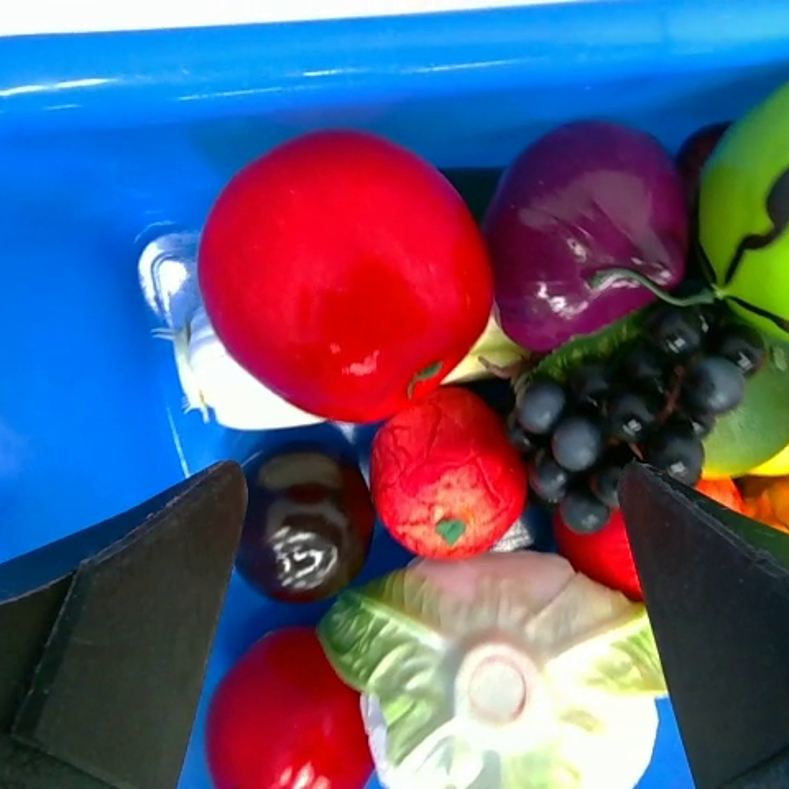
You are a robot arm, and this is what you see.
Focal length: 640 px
Left of the end effector or right of it, where's the blue bin near [68, 148]?
left

Robot, how far forward along the gripper's axis is the blue bin near [68, 148] from your fingertips (m)? Number only.
0.057

